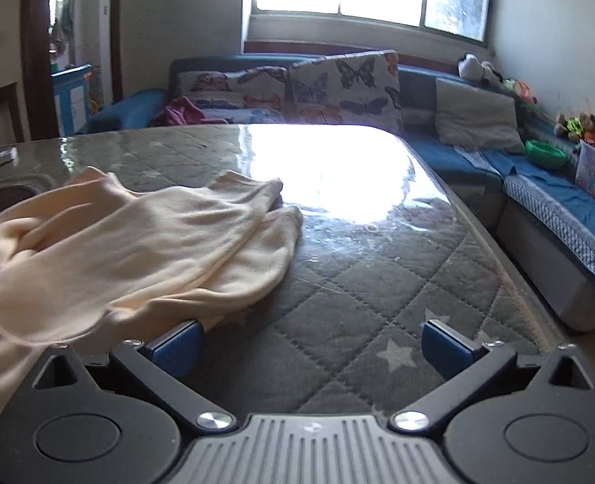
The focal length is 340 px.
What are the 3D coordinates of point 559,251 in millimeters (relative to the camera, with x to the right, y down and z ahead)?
(999, 39, 995)

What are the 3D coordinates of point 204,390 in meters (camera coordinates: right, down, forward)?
(-0.048, 0.076, 0.156)

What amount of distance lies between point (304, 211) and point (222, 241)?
0.295 feet

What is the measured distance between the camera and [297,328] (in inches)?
7.69

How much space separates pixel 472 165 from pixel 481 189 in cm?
12.7

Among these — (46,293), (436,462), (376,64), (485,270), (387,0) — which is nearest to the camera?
(436,462)

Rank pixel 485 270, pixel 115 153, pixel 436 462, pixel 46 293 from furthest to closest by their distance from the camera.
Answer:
pixel 115 153
pixel 485 270
pixel 46 293
pixel 436 462

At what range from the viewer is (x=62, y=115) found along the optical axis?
7.347ft

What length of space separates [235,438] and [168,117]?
5.035 feet

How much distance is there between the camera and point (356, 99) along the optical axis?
5.335 feet

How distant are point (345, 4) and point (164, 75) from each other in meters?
1.483

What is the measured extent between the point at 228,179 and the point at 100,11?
13.394ft

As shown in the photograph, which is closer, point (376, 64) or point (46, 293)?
point (46, 293)

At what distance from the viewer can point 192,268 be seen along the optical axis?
216 mm

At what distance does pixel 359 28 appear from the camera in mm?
2104

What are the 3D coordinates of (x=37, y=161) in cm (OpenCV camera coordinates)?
(-43.5, -13.3, 42.4)

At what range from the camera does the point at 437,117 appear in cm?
172.5

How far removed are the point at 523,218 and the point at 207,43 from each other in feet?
6.098

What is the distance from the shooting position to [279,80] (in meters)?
1.600

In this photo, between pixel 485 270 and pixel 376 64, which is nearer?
pixel 485 270

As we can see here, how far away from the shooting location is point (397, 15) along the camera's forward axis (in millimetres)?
2137

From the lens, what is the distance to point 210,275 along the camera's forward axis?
21.6 cm

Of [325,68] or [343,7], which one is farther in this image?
[343,7]
